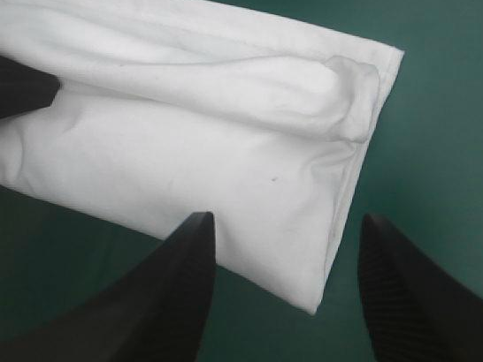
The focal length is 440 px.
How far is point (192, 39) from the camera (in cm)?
27.5
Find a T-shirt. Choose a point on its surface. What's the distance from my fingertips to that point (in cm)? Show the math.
Where the fingertips would meet: pixel (286, 244), depth: about 12.2 cm
T-shirt: pixel (178, 141), depth: about 25.1 cm
Ahead = object depth - fingertip depth = 25.1 - 12.2 = 12.9 cm
Right of the fingertips: about -6.1 cm
Down from the fingertips: about -2.5 cm
Total distance = sqrt(ahead^2 + right^2 + down^2) = sqrt(12.9^2 + (-6.1)^2 + (-2.5)^2) = 14.5 cm
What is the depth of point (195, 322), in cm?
10.2
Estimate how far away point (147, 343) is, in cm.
6.7
